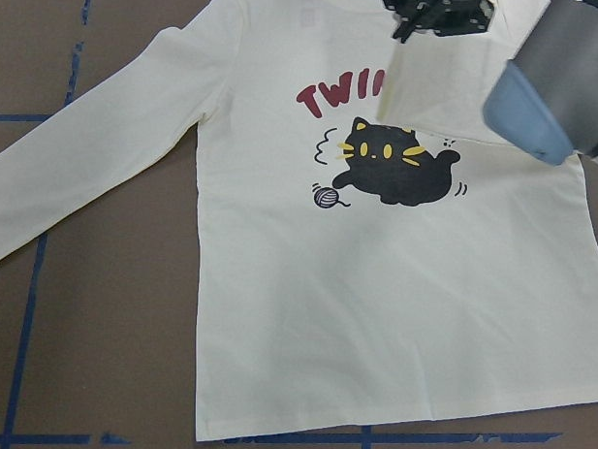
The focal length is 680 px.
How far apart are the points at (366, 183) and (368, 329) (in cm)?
18.5
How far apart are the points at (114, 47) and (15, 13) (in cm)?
15.3
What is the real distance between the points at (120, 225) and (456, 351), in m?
0.44
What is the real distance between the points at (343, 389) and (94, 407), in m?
0.28
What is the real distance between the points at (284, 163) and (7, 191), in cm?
34.9
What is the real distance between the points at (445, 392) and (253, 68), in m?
0.49
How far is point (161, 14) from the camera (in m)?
0.95
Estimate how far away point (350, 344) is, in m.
0.79
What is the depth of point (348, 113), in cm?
89.8
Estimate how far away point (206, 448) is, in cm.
75.3
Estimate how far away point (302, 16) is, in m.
0.95
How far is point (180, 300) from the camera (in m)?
0.81
